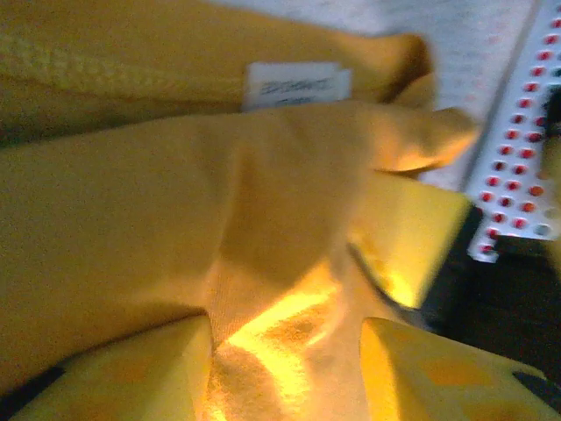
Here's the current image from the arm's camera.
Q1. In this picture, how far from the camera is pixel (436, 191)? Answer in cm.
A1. 15 centimeters.

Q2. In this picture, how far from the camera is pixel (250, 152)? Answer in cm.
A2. 9 centimeters.

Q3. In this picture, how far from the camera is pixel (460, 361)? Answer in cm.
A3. 7 centimeters.

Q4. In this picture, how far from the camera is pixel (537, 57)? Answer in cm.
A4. 30 centimeters.

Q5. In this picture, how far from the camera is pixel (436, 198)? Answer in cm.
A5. 15 centimeters.

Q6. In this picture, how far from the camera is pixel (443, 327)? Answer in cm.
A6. 15 centimeters.

